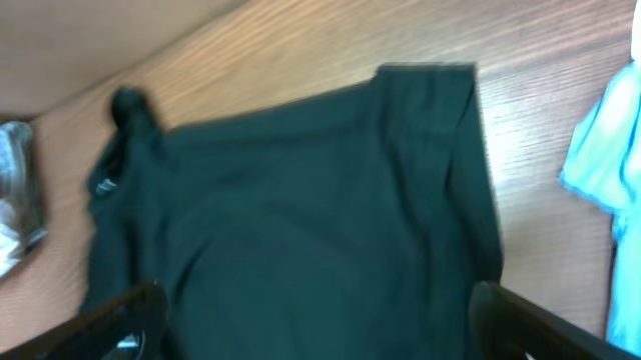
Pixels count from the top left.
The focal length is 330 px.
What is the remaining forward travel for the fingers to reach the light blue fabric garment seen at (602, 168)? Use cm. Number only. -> 11.8
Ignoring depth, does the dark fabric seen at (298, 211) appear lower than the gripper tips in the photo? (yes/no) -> no
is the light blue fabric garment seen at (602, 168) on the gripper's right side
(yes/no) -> yes
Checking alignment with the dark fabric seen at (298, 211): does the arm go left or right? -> left
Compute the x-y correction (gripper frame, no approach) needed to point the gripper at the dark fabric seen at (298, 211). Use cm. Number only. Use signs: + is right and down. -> -2.0, 9.2
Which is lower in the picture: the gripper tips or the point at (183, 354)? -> the point at (183, 354)
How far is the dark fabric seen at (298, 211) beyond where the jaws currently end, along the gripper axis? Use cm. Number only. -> 20.7
